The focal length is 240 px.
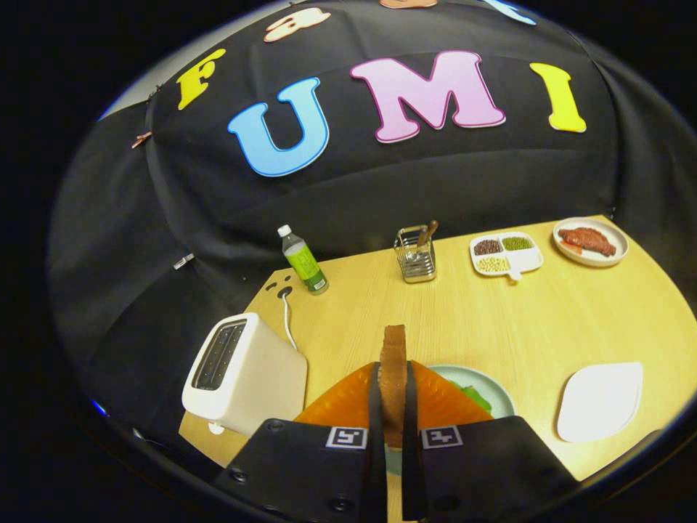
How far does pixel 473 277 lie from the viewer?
43.7 centimetres

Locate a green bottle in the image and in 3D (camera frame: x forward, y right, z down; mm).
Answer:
[303,262], at (576, -112, 2)

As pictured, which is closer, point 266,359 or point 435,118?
point 266,359

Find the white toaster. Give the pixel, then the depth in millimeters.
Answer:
(245, 378), 236 millimeters

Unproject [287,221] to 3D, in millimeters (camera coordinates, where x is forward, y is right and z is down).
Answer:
(743, -201, -147)

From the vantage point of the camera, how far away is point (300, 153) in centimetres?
59.5

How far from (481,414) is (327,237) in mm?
710

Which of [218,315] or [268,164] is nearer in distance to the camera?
[268,164]

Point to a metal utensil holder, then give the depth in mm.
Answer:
(415, 256), 476 mm

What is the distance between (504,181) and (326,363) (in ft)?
2.157

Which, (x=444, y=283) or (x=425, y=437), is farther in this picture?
(x=444, y=283)

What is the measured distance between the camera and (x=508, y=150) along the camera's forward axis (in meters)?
0.447

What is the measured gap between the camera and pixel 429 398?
0.282 ft

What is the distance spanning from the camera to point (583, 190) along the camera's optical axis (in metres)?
0.422

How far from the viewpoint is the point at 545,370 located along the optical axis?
8.18 inches

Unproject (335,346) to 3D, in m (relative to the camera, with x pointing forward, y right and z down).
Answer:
(0.430, -0.030, 0.186)

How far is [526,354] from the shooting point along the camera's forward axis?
9.69 inches

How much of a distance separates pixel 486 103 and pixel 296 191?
593 millimetres

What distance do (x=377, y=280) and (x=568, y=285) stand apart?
42.6 centimetres

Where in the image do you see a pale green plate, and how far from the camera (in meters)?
[498,392], 0.209 meters

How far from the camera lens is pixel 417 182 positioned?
57.5cm
